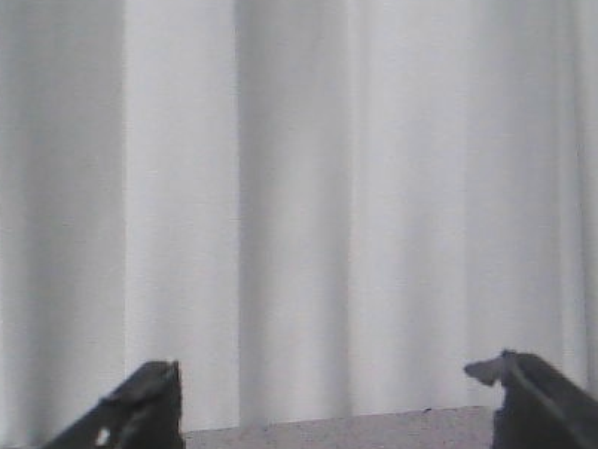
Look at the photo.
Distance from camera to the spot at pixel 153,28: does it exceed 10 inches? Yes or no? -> yes
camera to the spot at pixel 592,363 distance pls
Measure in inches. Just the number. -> 25
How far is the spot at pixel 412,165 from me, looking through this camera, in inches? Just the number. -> 23
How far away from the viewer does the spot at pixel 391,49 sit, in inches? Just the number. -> 23
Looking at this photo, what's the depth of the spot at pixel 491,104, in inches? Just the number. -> 23
